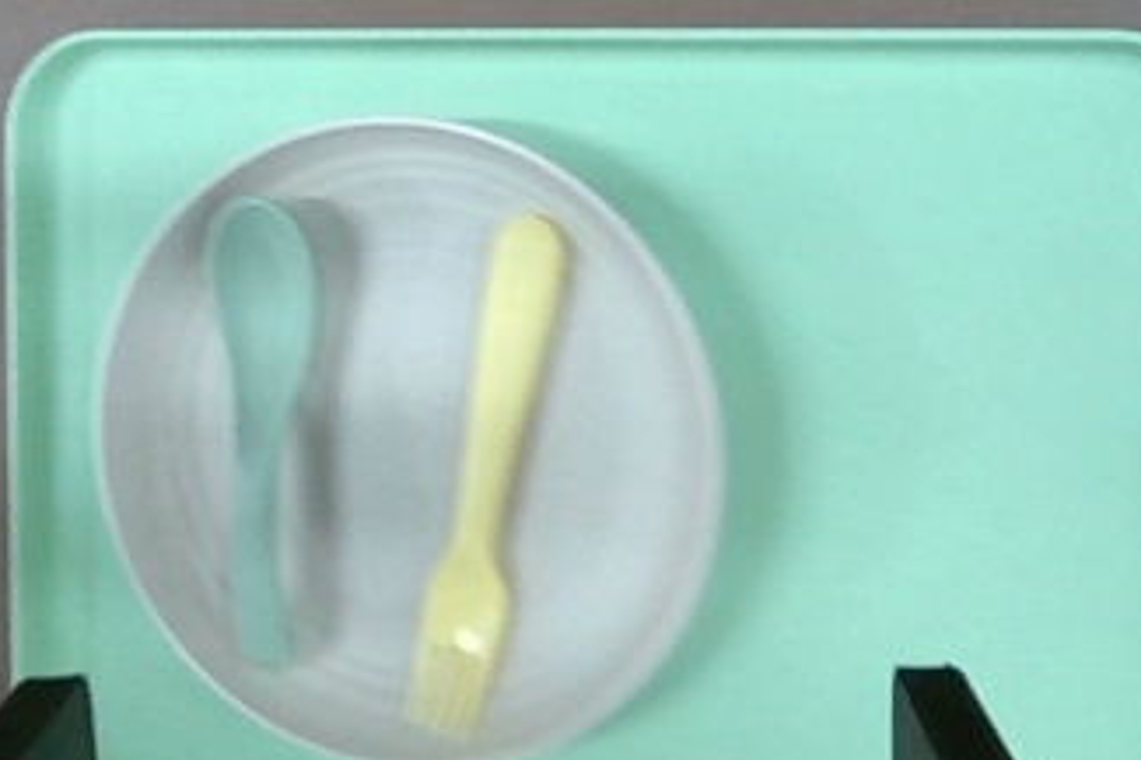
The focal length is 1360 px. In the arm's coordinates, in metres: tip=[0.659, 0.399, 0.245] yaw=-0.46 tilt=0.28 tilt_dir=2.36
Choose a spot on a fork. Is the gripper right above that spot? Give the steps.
Fork: at (463, 600)
Where the gripper would land: (757, 377)
Gap right in the picture: about -0.089 m
Gap up in the picture: about -0.070 m
Picture right, in the arm's axes = (cos(yaw), sin(yaw)) = (cos(-0.46), sin(-0.46)) = (0.896, -0.444)
Picture up, in the arm's axes = (-sin(yaw), cos(yaw)) = (0.444, 0.896)
Move = gap right * picture right + gap up * picture up = -0.089 * (0.896, -0.444) + (-0.070) * (0.444, 0.896) = (-0.111, -0.023) m
Target = tip + move = (0.659, 0.399) + (-0.111, -0.023) = (0.548, 0.376) m
Length of the move = sqrt((-0.111)^2 + (-0.023)^2) = 0.113 m
Lined up (within 0.02 m)? 0.113 >= 0.02, so no
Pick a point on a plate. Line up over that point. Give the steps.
Plate: at (393, 197)
Where the gripper would land: (757, 377)
Gap right in the picture: about -0.110 m
Gap up in the picture: about 0.054 m
Picture right, in the arm's axes = (cos(yaw), sin(yaw)) = (cos(-0.46), sin(-0.46)) = (0.896, -0.444)
Picture up, in the arm's axes = (-sin(yaw), cos(yaw)) = (0.444, 0.896)
Move = gap right * picture right + gap up * picture up = -0.110 * (0.896, -0.444) + 0.054 * (0.444, 0.896) = (-0.075, 0.097) m
Target = tip + move = (0.659, 0.399) + (-0.075, 0.097) = (0.584, 0.496) m
Length of the move = sqrt((-0.075)^2 + 0.097^2) = 0.123 m
Already lined up (within 0.02 m)? 0.123 >= 0.02, so no
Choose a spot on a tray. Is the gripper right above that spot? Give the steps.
Tray: at (953, 250)
Where the gripper would land: (757, 377)
Gap right in the picture: about 0.056 m
Gap up in the picture: about 0.037 m
Picture right, in the arm's axes = (cos(yaw), sin(yaw)) = (cos(-0.46), sin(-0.46)) = (0.896, -0.444)
Picture up, in the arm's axes = (-sin(yaw), cos(yaw)) = (0.444, 0.896)
Move = gap right * picture right + gap up * picture up = 0.056 * (0.896, -0.444) + 0.037 * (0.444, 0.896) = (0.067, 0.008) m
Target = tip + move = (0.659, 0.399) + (0.067, 0.008) = (0.726, 0.407) m
Length of the move = sqrt(0.067^2 + 0.008^2) = 0.067 m
Lined up (within 0.02 m)? 0.067 >= 0.02, so no
